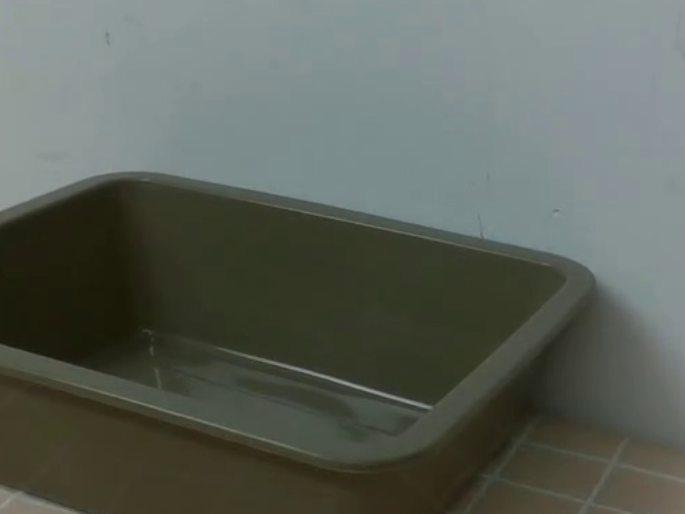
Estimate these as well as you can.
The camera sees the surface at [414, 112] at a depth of 0.632 m.
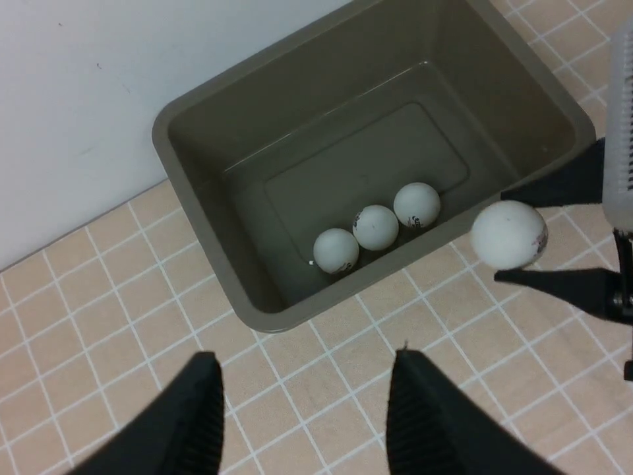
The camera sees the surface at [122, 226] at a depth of 0.576 m.
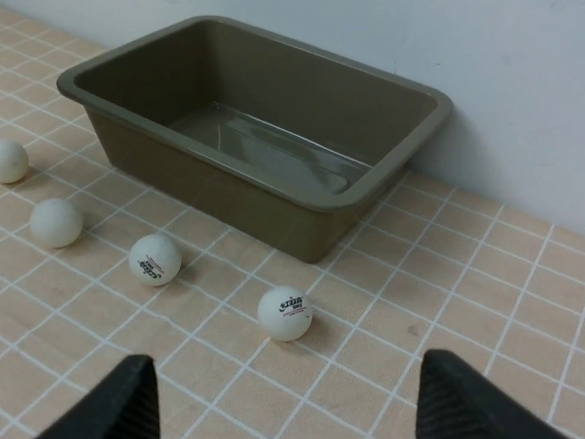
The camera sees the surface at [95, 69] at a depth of 0.568 m.
